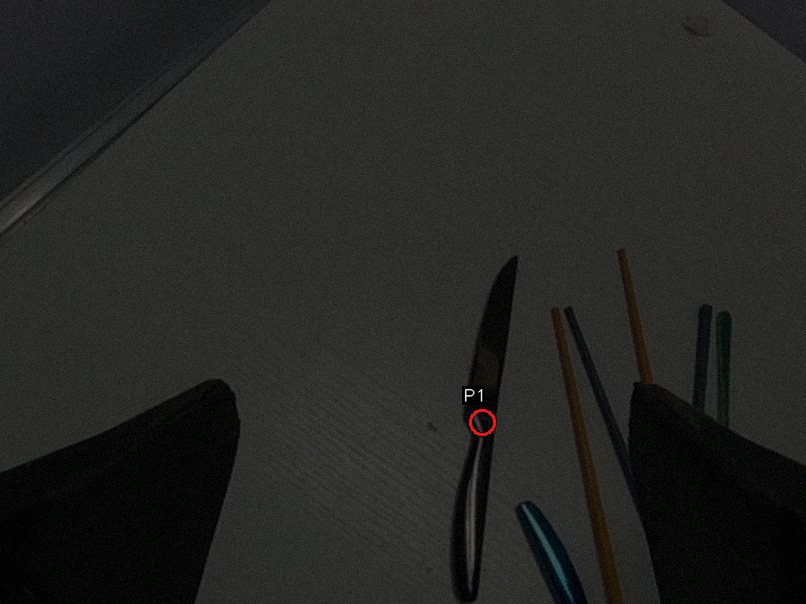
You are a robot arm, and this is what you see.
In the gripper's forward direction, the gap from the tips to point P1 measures one hundred thirty-nine millimetres.
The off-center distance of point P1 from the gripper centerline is twenty-one millimetres to the right.
